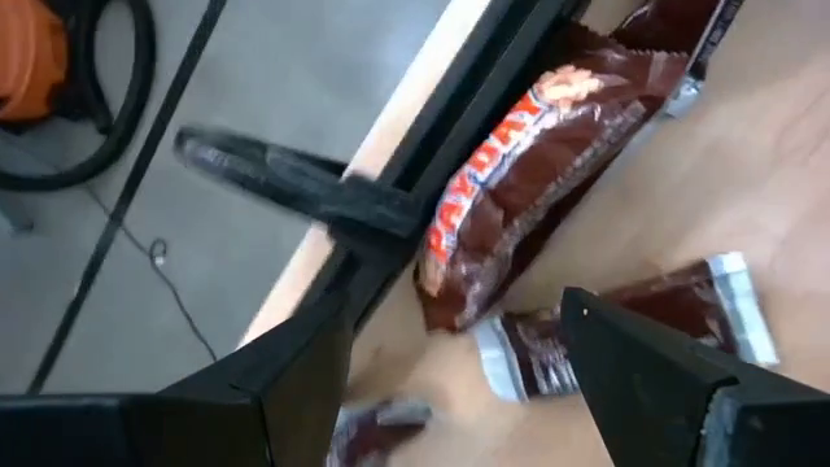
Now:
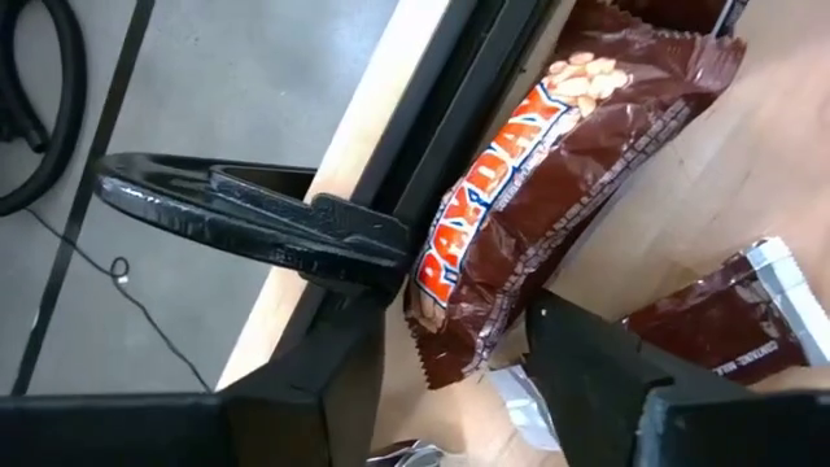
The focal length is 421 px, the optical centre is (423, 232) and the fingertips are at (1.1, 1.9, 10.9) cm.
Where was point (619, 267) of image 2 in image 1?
[601, 256]
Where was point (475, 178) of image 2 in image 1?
[475, 162]
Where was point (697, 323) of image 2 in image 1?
[657, 310]
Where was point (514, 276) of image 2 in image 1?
[501, 242]
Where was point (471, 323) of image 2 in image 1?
[464, 283]
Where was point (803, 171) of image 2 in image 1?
[756, 189]
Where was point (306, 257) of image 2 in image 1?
[339, 217]
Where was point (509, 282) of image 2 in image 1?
[497, 247]
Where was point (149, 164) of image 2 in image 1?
[217, 137]
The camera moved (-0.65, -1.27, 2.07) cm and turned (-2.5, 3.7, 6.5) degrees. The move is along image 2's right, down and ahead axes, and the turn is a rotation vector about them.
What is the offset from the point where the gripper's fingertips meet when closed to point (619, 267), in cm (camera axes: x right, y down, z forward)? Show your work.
In image 1: (601, 256)
Lens distortion: small
With the camera's turn undone = (601, 256) rotated by (2.5, -3.7, -6.5) degrees = (570, 219)
Parallax in x = 570 - 619 = -49 px
Pixels from centre = 570 - 423 = 147 px
Depth = (focal length * move right - pixels from centre * move ahead) / parallax = (421 * (-0.65) - 147 * 2.07) / (-49) = (-273.65 - 304.29) / (-49) = -577.94 / (-49) = 11.8 cm
Right of the camera = (x - centre x) * depth / focal length = (619 - 423) * 11.8 / 421 = 5.5 cm
Down from the camera = (y - centre y) * depth / focal length = (267 - 232) * 11.8 / 421 = 1.0 cm
From the fingertips = (right, down, depth) - fingertips = (5.5, 1.0, 11.8) - (1.1, 1.9, 10.9) = (4.4, -0.9, 0.9) cm
Between the fingers? maybe
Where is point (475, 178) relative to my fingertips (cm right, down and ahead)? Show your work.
In image 1: (475, 162)
Lens distortion: small
With the camera's turn undone = (475, 162) rotated by (2.5, -3.7, -6.5) degrees = (439, 139)
Parallax in y = 139 - 178 = -39 px
Pixels from centre = 139 - 232 = -93 px
Depth = (focal length * move down - pixels from centre * move ahead) / parallax = (421 * (-1.27) - (-93) * 2.07) / (-39) = (-534.67 - (-192.51)) / (-39) = -342.16 / (-39) = 8.8 cm
Right of the camera = (x - centre x) * depth / focal length = (475 - 423) * 8.8 / 421 = 1.1 cm
Down from the camera = (y - centre y) * depth / focal length = (178 - 232) * 8.8 / 421 = -1.1 cm
From the fingertips = (right, down, depth) - fingertips = (1.1, -1.1, 8.8) - (1.1, 1.9, 10.9) = (0.0, -3.0, -2.1) cm
Between the fingers? no
